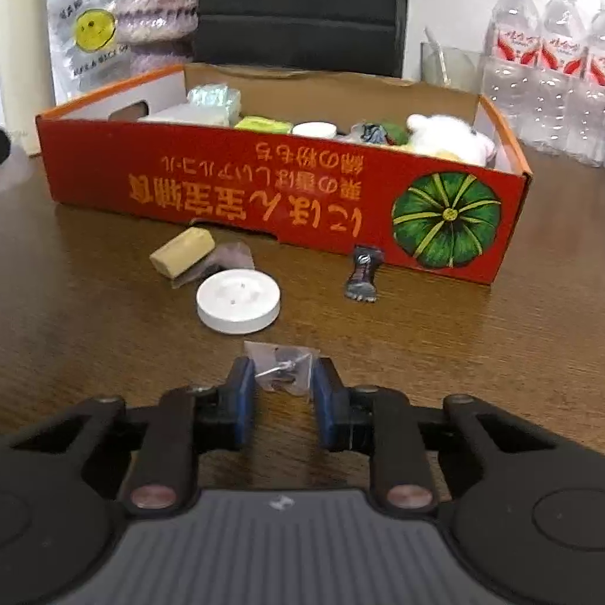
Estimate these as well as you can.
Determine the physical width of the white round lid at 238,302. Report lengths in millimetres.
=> ~40 millimetres
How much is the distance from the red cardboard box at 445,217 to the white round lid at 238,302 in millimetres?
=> ~117 millimetres
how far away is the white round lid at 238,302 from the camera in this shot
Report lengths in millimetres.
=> ~206 millimetres
